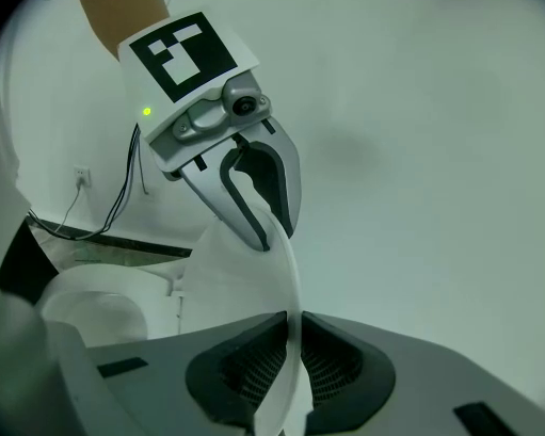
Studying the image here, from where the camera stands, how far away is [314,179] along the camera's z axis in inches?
25.59

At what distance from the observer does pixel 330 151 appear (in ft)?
1.981

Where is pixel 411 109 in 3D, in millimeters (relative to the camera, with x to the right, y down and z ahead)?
(391, -340, 329)

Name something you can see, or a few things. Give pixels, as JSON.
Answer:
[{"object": "seat ring", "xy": [99, 302]}]

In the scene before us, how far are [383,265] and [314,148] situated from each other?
548 mm

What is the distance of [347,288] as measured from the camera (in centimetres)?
39.9

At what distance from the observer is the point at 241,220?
0.447 feet

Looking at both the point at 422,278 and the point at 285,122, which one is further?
the point at 285,122

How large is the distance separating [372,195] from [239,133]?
41.4 cm

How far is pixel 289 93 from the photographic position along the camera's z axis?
49.9 centimetres

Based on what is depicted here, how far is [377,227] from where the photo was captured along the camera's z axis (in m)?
0.370

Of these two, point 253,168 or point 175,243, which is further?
point 175,243

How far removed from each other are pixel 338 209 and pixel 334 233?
8.4cm

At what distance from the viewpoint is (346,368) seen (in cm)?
5.1

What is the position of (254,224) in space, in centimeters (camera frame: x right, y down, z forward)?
(-1.6, 0.5, 14.1)

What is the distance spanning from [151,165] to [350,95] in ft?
2.678

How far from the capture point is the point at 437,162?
0.256m

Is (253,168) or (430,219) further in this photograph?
(430,219)
